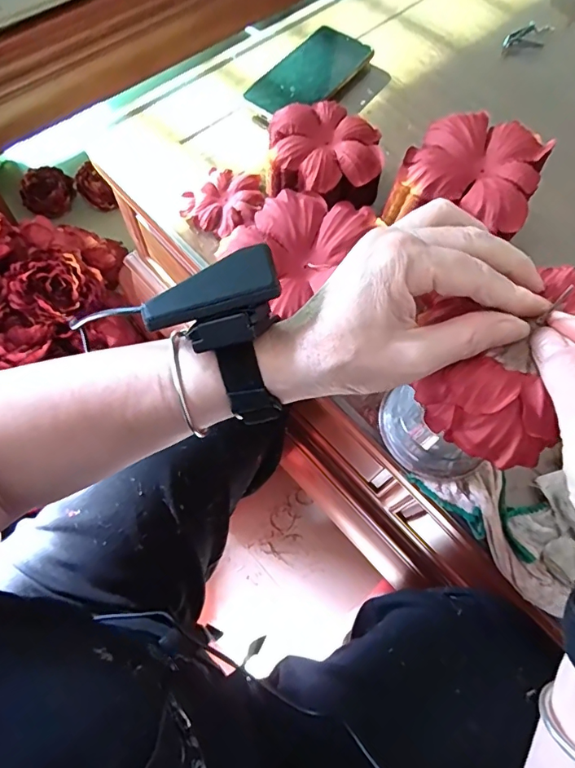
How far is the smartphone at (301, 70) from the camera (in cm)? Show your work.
Edge pixels: (267, 113), (355, 39)
Actual size across the line of sight ≈ 12.4 cm
Apparent size = √((355 - 267)² + (113 - 39)²) = 115 px
Focal length ≈ 480 px
Depth = focal length · actual size / apparent size = 480 · 12.4 / 115 = 51.8 cm
